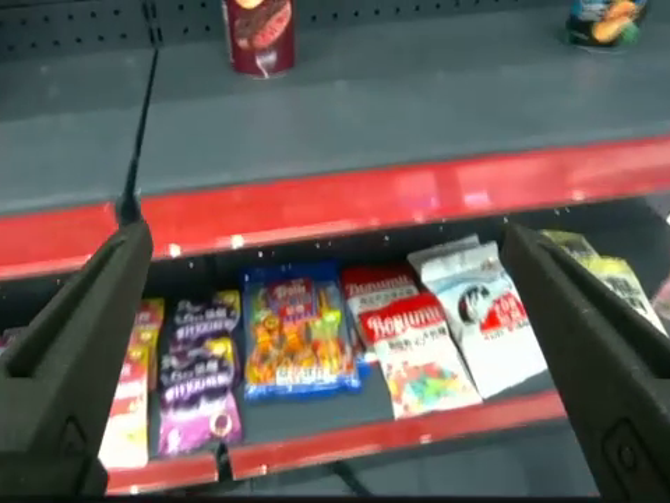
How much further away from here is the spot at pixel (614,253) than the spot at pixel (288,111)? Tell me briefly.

The spot at pixel (614,253) sits 43.4 centimetres further back.

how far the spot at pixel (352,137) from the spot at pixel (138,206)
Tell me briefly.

Around 16.0 centimetres, point to point.

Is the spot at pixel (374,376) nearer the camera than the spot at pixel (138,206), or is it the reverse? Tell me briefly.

The spot at pixel (138,206), I think.

